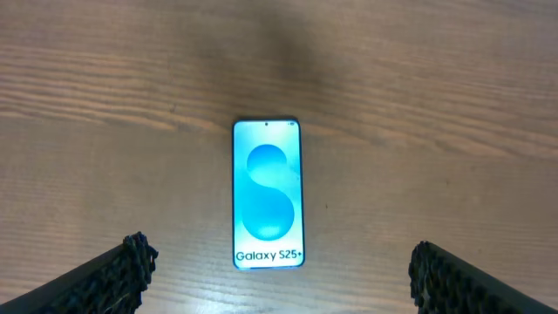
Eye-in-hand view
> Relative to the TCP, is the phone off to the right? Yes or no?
no
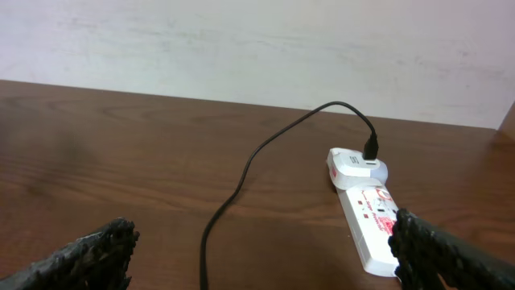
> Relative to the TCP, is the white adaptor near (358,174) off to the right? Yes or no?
yes
